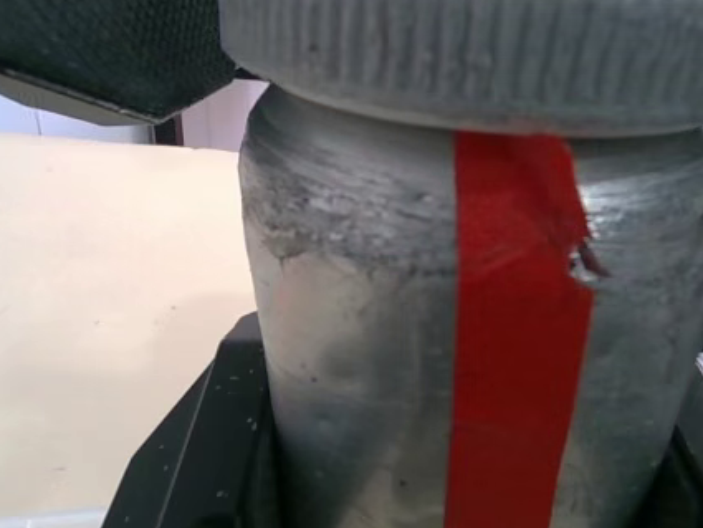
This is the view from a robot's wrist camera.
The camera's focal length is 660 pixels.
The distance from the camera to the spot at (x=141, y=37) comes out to 66 millimeters.
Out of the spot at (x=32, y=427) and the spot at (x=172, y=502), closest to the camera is the spot at (x=172, y=502).
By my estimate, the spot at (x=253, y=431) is 65 millimeters from the camera.
